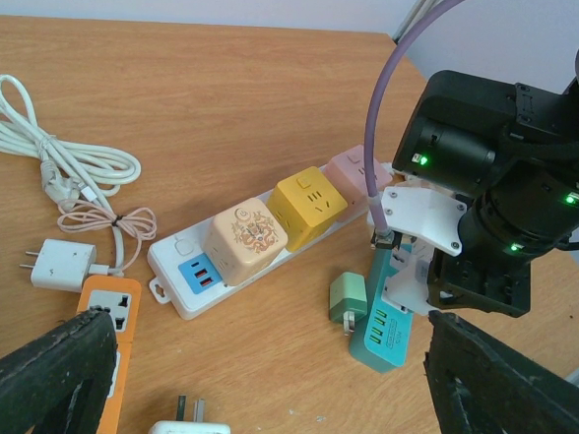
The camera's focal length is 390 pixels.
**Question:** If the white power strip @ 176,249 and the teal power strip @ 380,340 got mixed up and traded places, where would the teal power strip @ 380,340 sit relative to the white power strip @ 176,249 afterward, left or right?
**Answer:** Left.

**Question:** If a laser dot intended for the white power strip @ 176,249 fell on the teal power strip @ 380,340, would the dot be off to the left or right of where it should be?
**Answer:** Right.

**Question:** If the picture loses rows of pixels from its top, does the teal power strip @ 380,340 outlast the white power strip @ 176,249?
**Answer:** Yes.

